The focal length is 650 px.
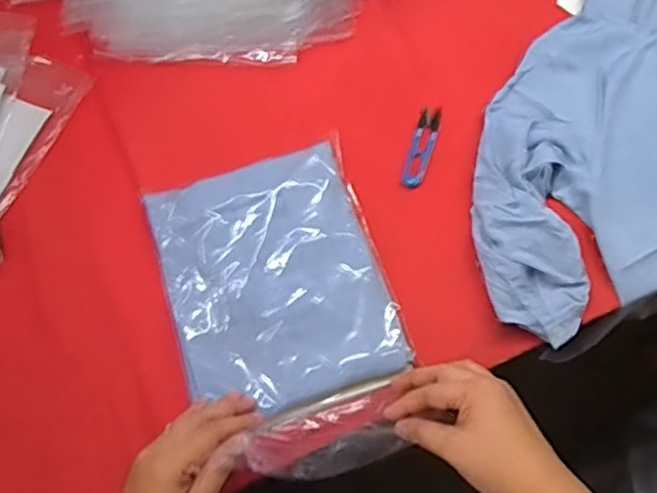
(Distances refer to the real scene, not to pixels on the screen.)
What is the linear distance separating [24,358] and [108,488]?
157mm

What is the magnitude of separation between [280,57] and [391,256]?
0.263 metres

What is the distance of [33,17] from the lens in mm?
762

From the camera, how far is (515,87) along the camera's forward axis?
72.6 centimetres

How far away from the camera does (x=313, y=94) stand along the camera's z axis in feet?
2.460

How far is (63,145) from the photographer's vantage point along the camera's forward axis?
2.339 ft

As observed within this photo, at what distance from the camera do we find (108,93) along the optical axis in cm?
72.6

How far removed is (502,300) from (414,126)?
0.728ft

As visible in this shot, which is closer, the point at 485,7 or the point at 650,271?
the point at 650,271

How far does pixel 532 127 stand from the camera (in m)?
0.696

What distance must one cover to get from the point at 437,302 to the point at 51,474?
39.6 cm

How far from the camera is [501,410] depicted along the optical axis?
511 millimetres

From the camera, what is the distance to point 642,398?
146.5cm

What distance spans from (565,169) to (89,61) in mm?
544

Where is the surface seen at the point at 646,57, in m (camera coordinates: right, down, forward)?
(0.367, -0.219, 0.733)

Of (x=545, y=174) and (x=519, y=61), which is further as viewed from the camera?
(x=519, y=61)

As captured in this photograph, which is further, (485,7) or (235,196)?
(485,7)

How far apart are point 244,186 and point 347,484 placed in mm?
805

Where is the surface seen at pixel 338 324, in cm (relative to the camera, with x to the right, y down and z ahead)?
(1.0, 7.4, 63.2)

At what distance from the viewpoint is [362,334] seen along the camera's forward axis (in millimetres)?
632

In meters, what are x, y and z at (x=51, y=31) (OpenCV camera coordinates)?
(-0.325, -0.254, 0.741)
